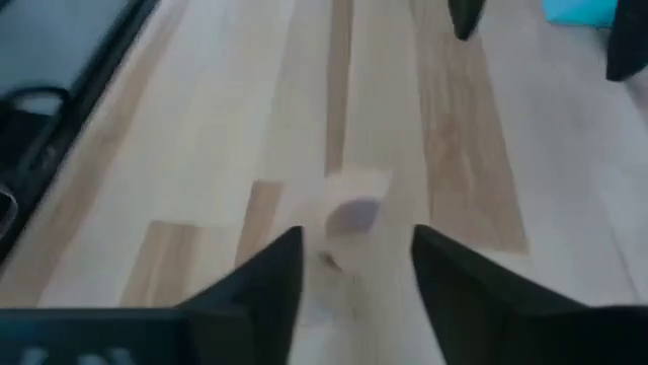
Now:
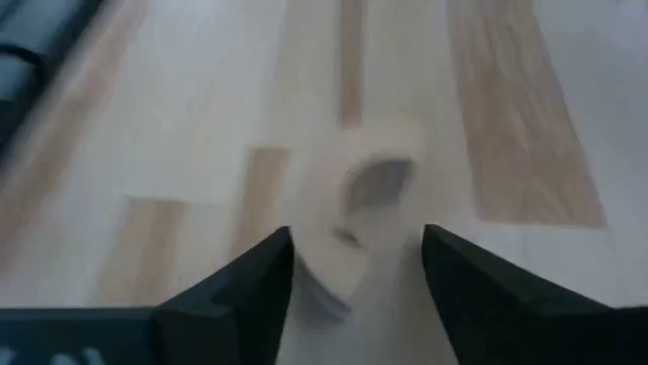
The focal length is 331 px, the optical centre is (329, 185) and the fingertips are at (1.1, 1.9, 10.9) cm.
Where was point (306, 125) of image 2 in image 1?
[297, 164]
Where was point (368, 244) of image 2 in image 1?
[345, 267]
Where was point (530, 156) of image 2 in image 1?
[474, 195]
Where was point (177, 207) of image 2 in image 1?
[192, 228]
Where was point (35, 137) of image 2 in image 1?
[70, 164]
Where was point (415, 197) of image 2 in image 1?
[383, 227]
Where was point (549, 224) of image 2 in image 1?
[486, 248]
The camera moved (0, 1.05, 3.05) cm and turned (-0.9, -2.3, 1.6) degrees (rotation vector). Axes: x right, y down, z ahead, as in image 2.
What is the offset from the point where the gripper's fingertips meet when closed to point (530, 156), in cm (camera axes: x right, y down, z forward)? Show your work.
In image 1: (474, 195)
Lens distortion: small
Without the rotation = (474, 195) rotated by (0.9, 2.3, -1.6) degrees = (490, 186)
Shift in x = 490 − 530 = -40 px
Pixels from centre = 490 − 329 = 161 px
Depth = (focal length × move right − pixels from centre × move ahead) ÷ shift = (331 × 0 − 161 × 3.05) ÷ (-40) = (0 − 491.05) ÷ (-40) = -491.05 ÷ (-40) = 12.3 cm
Right of the camera = (x − centre x) × depth ÷ focal length = (530 − 329) × 12.3 ÷ 331 = 7.5 cm
Down from the camera = (y − centre y) × depth ÷ focal length = (156 − 185) × 12.3 ÷ 331 = -1.1 cm
Offset = (right, down, depth) − fingertips = (7.5, -1.1, 12.3) − (1.1, 1.9, 10.9) = (6.4, -3.0, 1.4) cm
Is that point where the fingertips would close? no
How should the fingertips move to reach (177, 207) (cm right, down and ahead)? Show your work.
In image 1: (192, 228)
Lens distortion: small
Without the rotation = (192, 228) rotated by (0.9, 2.3, -1.6) degrees = (209, 226)
Shift in x = 209 − 177 = 32 px
Pixels from centre = 209 − 329 = -120 px
Depth = (focal length × move right − pixels from centre × move ahead) ÷ shift = (331 × 0 − (-120) × 3.05) ÷ 32 = (0 − (-366)) ÷ 32 = 366 ÷ 32 = 11.4 cm
Right of the camera = (x − centre x) × depth ÷ focal length = (177 − 329) × 11.4 ÷ 331 = -5.2 cm
Down from the camera = (y − centre y) × depth ÷ focal length = (207 − 185) × 11.4 ÷ 331 = 0.8 cm
Offset = (right, down, depth) − fingertips = (-5.2, 0.8, 11.4) − (1.1, 1.9, 10.9) = (-6.3, -1.1, 0.5) cm
Is that point where the fingertips would close? no
